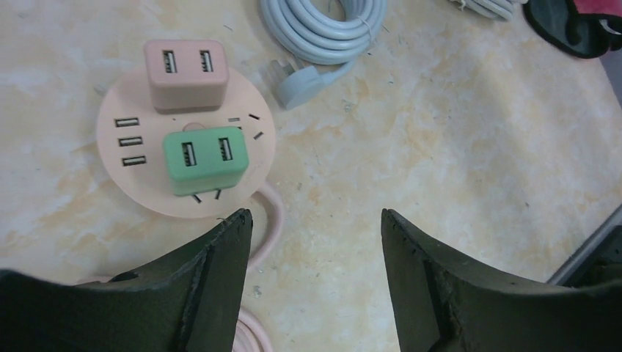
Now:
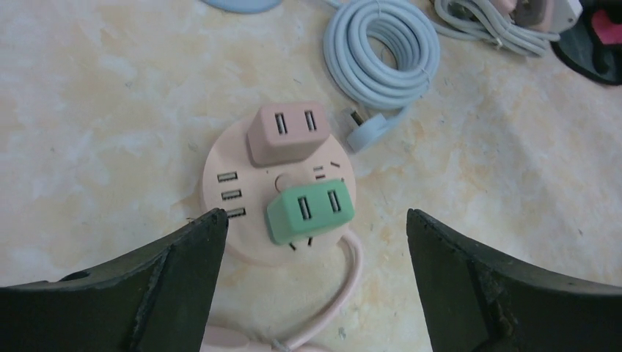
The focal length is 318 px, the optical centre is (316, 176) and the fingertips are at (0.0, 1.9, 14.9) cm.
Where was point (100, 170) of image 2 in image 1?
out of view
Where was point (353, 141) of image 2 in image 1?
[282, 94]
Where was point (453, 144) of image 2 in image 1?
[400, 107]
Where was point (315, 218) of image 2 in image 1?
[201, 165]
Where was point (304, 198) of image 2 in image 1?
[190, 143]
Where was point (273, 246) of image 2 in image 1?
[175, 197]
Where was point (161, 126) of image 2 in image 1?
[62, 65]
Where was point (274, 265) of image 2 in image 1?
[179, 218]
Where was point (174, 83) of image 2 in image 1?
[79, 18]
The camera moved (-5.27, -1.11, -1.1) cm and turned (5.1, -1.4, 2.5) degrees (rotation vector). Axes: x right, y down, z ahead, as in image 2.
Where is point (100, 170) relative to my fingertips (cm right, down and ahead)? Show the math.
Same point in image 1: out of view, so can't triangulate
Estimated depth: about 20.4 cm
Right of the camera = (x - centre x) * depth / focal length = (100 - 316) * 20.4 / 318 = -13.9 cm
Down from the camera = (y - centre y) * depth / focal length = (170 - 176) * 20.4 / 318 = -0.4 cm
Offset = (right, down, depth) - fingertips = (-13.9, -0.4, 20.4) - (0.0, 1.9, 14.9) = (-13.9, -2.3, 5.5) cm
Would the fingertips close on that exact spot? no
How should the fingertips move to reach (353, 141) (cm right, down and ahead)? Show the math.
Same point in image 1: (282, 94)
Lens distortion: small
Corrected for the turn = (282, 94) rotated by (-5.1, 1.4, -2.5) degrees = (288, 125)
Disparity in x = 288 - 353 = -65 px
Pixels from centre = 288 - 316 = -28 px
Depth = (focal length * move right - pixels from centre * move ahead) / disparity = (318 * (-5.27) - (-28) * (-1.1)) / (-65) = (-1675.86 - 30.8) / (-65) = -1706.66 / (-65) = 26.3 cm
Right of the camera = (x - centre x) * depth / focal length = (353 - 316) * 26.3 / 318 = 3.1 cm
Down from the camera = (y - centre y) * depth / focal length = (141 - 176) * 26.3 / 318 = -2.9 cm
Offset = (right, down, depth) - fingertips = (3.1, -2.9, 26.3) - (0.0, 1.9, 14.9) = (3.1, -4.8, 11.4) cm
Would the fingertips close on that exact spot? no
